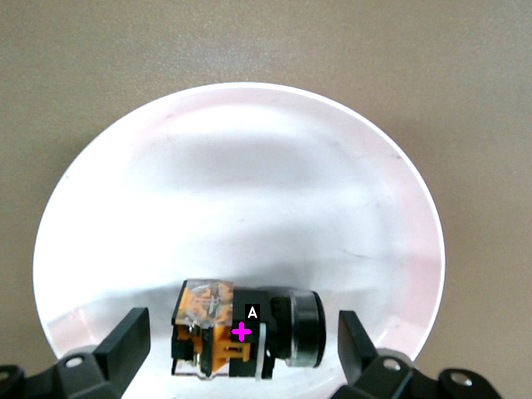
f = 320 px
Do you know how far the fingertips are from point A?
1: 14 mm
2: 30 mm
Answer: 2
